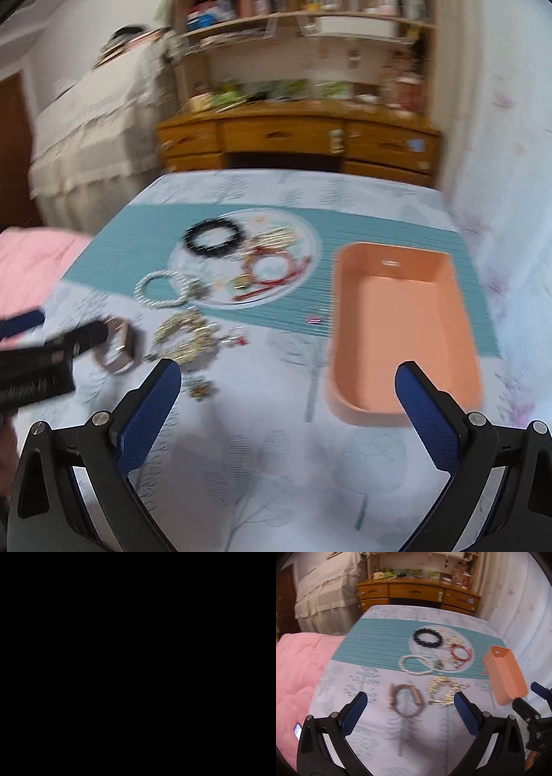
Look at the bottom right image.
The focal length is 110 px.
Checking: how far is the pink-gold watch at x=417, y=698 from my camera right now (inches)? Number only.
7.0
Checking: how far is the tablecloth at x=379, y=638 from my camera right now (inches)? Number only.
12.2
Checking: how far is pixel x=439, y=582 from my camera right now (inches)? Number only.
32.2
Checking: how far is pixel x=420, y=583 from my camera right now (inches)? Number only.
28.2
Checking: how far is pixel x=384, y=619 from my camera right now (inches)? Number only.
15.2
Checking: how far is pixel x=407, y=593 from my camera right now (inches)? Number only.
31.7
